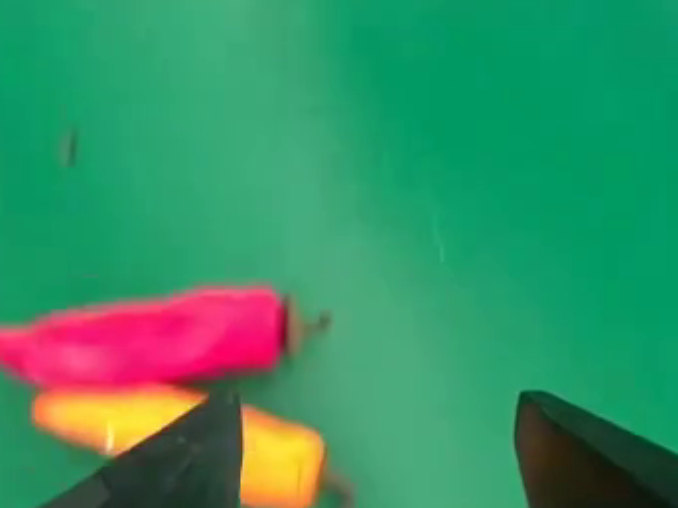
Q1. Do you disagree or agree: the gripper isn't to the left of the chili at pixel (142, 337) in the wrist camera image.
A1. agree

Q2. To push the chili at pixel (142, 337) away from the carrot at pixel (280, 463), which side of the chili at pixel (142, 337) does my hand go on, right or left, from the camera's view?
A2. right

Q3. In standard image coordinates, where y grows downward, which of the carrot at pixel (280, 463) or the chili at pixel (142, 337) has the larger y value?
A3. the carrot

